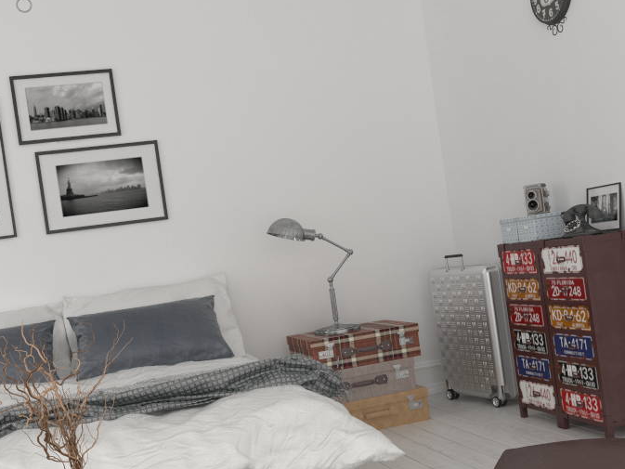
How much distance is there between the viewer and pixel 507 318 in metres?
4.73

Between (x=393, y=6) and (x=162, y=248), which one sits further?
(x=393, y=6)

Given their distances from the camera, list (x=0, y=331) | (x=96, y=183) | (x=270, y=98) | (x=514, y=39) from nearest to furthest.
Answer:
(x=0, y=331)
(x=514, y=39)
(x=96, y=183)
(x=270, y=98)

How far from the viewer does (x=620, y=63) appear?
12.4 feet

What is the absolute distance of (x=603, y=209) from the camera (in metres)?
3.99

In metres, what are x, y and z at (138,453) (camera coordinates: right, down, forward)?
(-0.57, 0.72, 2.64)

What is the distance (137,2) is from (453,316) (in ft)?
8.88

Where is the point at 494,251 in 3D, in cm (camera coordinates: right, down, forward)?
(111, 10, 506)

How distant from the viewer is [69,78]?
16.1 feet

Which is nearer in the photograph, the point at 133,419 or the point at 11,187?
the point at 133,419

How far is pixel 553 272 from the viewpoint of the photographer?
3.97m

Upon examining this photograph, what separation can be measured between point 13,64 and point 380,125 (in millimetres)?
2304

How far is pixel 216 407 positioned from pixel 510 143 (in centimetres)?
259

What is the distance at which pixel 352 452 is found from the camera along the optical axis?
8.99ft

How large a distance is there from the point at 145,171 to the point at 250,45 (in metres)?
1.05

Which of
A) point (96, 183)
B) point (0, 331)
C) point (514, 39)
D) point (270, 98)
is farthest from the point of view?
point (270, 98)

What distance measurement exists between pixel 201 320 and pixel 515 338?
168 cm

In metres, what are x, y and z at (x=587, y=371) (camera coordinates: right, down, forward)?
(1.26, 0.63, 3.81)

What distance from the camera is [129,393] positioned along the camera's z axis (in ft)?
10.1

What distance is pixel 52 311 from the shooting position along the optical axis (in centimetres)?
468

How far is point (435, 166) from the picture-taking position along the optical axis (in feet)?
18.2

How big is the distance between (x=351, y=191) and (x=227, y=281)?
1.01m

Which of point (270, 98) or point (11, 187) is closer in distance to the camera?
point (11, 187)
